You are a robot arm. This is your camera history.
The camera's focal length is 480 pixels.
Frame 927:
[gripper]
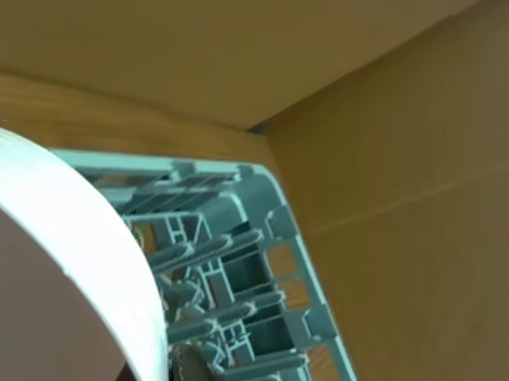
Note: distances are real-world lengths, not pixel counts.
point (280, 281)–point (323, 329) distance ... 5.4 cm.
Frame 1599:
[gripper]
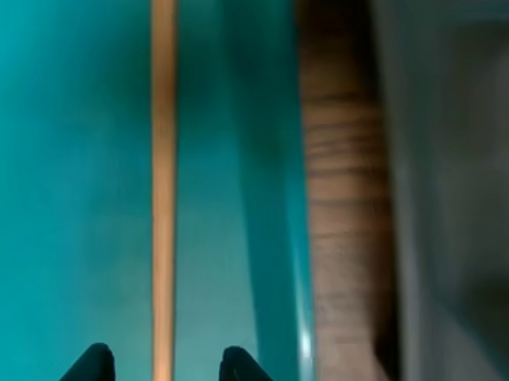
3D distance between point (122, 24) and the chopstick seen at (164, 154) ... 3.7 cm.
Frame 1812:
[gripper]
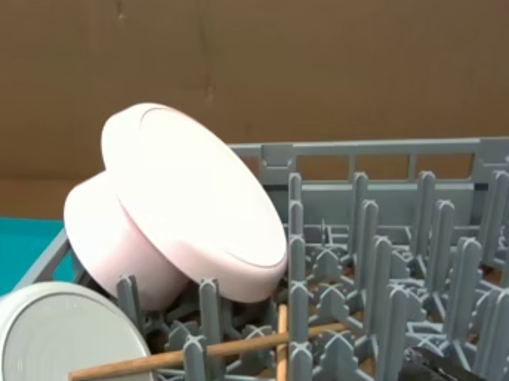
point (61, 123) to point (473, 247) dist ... 53.6 cm.
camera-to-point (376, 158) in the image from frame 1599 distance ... 14.1 cm.
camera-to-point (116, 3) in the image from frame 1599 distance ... 12.3 cm.
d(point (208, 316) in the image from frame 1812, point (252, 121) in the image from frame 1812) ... 35.3 cm.
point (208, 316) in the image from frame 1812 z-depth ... 29.8 cm.
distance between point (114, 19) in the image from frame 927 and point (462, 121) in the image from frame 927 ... 43.0 cm.
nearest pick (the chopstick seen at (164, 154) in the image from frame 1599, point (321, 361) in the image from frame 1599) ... The chopstick seen at (164, 154) in the image from frame 1599.
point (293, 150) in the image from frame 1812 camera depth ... 47.4 cm.
